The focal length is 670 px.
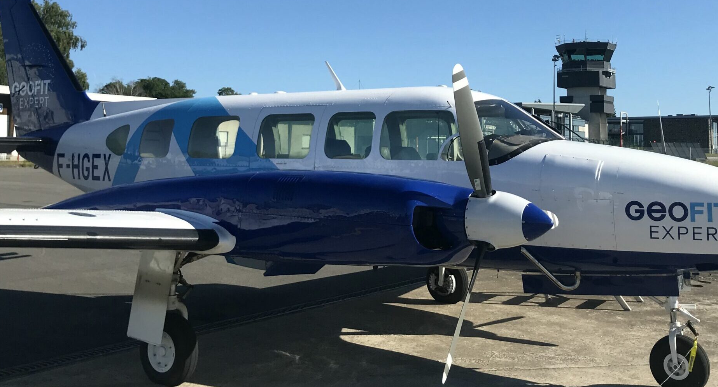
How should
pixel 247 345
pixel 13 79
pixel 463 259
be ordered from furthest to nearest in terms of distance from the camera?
pixel 13 79, pixel 247 345, pixel 463 259

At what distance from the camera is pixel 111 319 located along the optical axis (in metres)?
8.23

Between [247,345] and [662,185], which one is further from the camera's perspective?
[247,345]

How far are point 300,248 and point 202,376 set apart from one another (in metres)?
1.69

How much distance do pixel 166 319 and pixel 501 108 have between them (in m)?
3.64

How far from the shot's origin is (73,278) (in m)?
10.4

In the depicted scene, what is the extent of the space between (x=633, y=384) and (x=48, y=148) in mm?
8346

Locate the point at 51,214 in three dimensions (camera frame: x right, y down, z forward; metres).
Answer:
(-2.45, 0.16, 5.49)

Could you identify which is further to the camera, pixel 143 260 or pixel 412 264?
pixel 143 260

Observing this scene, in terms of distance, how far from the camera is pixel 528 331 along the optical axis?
24.5 feet

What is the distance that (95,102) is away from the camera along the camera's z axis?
9.85 metres

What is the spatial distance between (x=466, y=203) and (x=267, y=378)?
2.50m

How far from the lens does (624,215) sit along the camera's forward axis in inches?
211

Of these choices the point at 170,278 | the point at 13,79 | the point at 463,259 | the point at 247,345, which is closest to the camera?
the point at 463,259

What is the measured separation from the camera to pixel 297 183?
218 inches

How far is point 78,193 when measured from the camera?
77.1 feet

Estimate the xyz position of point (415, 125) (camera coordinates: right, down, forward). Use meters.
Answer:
(0.55, -0.66, 6.46)

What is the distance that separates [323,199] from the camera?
17.5ft

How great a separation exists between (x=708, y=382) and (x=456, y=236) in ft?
8.83

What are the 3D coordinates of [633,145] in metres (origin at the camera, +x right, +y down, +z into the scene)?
(30.13, -5.22, 71.43)

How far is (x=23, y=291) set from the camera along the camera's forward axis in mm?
9538

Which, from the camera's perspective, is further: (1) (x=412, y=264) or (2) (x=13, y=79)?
(2) (x=13, y=79)

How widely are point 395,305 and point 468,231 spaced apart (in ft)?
13.7
